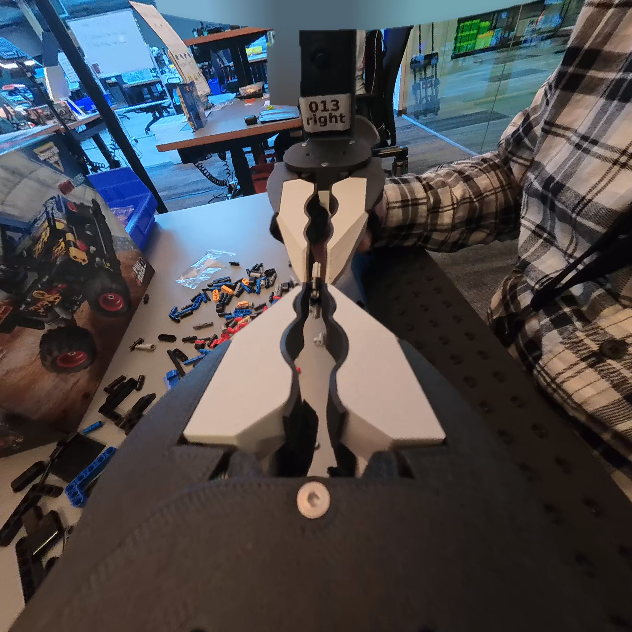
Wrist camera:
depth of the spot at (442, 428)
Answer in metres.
0.066 metres.
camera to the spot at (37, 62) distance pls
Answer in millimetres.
2015 millimetres.
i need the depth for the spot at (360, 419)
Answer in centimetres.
6.8 centimetres.
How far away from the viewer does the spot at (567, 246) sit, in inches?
7.8 inches.
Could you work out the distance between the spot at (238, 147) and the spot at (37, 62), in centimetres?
207.2 centimetres.
